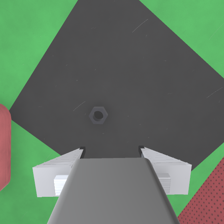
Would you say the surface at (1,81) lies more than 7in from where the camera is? yes
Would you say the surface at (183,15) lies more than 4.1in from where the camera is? yes
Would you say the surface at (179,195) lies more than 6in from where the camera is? yes
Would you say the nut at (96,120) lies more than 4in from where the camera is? yes
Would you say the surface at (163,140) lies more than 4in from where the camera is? yes
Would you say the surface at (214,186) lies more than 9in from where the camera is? yes
